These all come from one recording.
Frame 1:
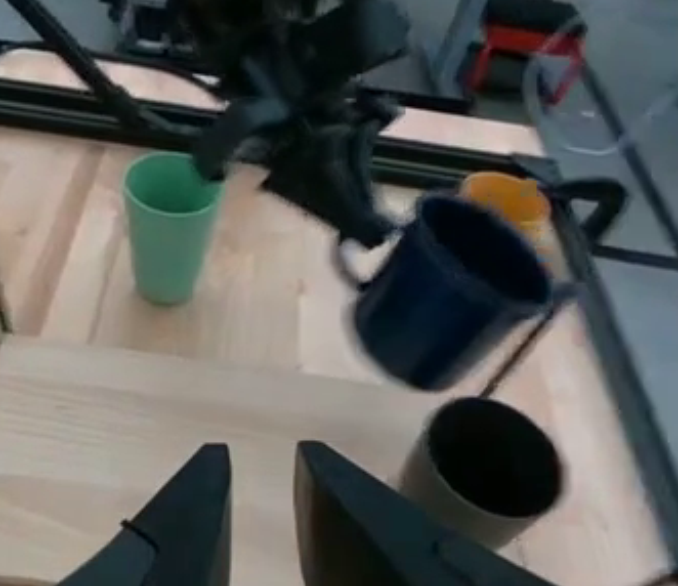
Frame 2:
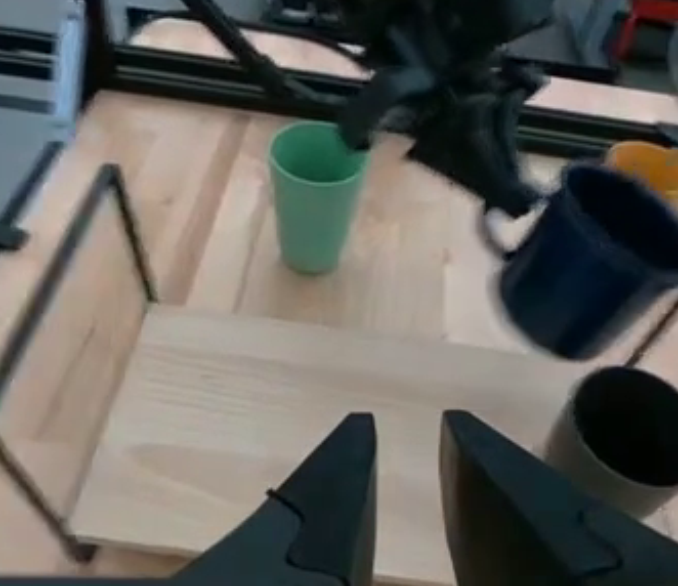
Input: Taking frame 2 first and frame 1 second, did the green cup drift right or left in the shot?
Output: Left
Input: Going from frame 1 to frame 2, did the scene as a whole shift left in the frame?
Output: No
